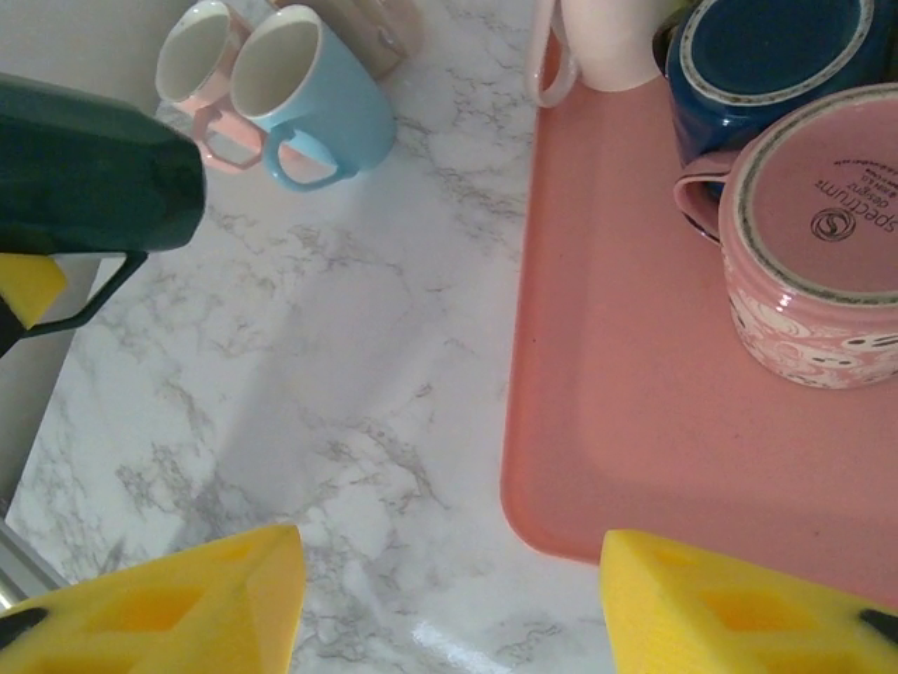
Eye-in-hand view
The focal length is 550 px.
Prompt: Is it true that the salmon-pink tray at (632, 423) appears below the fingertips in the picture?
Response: No

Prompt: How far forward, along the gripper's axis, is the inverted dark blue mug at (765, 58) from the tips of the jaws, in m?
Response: About 0.188 m

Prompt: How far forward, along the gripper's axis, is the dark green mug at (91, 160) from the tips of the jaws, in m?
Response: About 0.177 m

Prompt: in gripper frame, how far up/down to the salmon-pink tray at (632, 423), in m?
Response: Down: 0.095 m

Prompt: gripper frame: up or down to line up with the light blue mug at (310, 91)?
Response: Up

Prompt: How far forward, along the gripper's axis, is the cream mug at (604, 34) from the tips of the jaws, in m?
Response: About 0.284 m

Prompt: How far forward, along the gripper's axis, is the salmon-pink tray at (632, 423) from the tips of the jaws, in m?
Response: About 0.188 m

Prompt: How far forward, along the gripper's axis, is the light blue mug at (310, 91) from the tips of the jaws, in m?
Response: About 0.316 m

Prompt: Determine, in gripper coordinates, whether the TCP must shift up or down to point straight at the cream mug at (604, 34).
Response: Up

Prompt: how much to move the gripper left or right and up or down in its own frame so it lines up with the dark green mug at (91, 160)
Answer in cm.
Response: Left: 15.8 cm and up: 4.4 cm

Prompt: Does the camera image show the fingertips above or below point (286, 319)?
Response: Below

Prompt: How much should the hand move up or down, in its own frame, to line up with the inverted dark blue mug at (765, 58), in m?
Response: Up: 0.084 m

